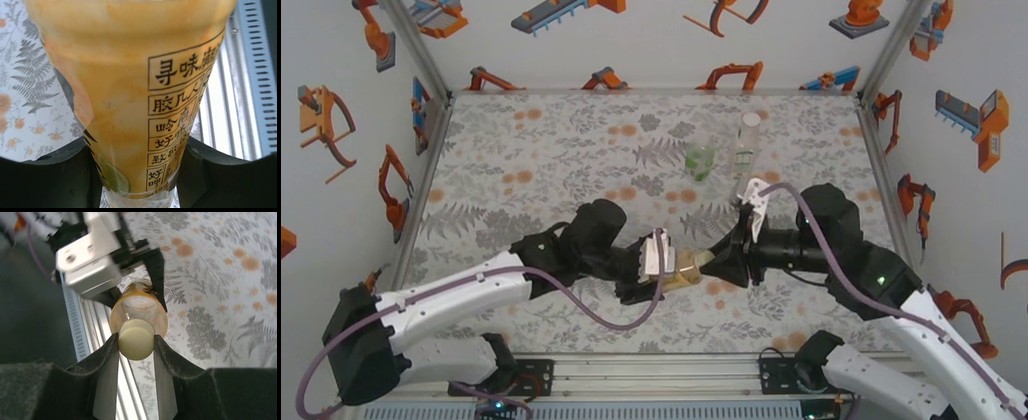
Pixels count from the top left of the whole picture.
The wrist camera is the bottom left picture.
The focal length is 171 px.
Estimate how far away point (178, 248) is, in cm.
49.6
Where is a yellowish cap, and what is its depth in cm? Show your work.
Position in the image: (136, 340)
Endpoints: (136, 319), (136, 360)
Size in pixels = 360 - 319 = 41 px
Actual size ~ 3.2 cm
Depth = focal length * actual size / size in pixels = 171 * 3.2 / 41 = 13.3 cm
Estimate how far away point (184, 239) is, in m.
0.503
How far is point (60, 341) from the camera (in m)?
0.480
